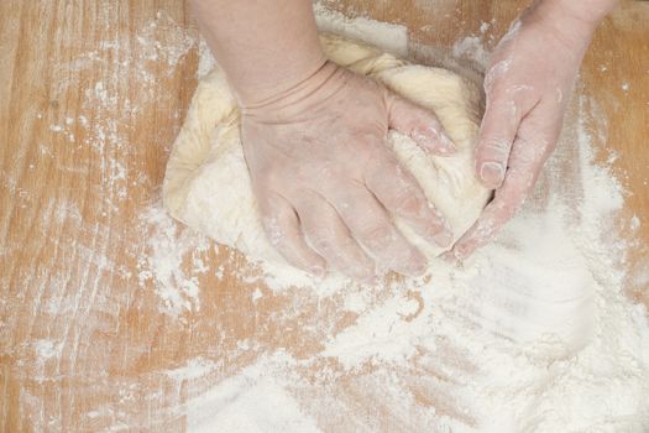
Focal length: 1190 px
[request] I need the width of the dough. (Unit: meters) Number only.
[reply] 0.26
